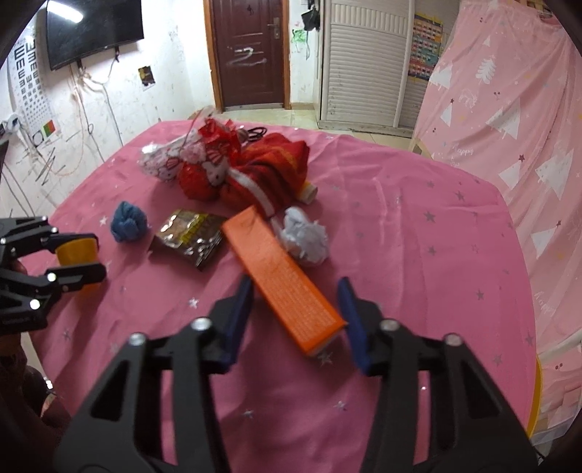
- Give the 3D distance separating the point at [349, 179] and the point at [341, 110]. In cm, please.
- 197.5 cm
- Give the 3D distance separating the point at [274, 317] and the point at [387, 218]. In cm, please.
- 11.6 cm
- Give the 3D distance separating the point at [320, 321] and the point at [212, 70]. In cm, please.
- 281.6 cm
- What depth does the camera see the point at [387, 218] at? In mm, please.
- 170 mm
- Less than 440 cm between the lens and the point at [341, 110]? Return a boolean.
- true
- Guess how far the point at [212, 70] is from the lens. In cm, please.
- 197.0 cm
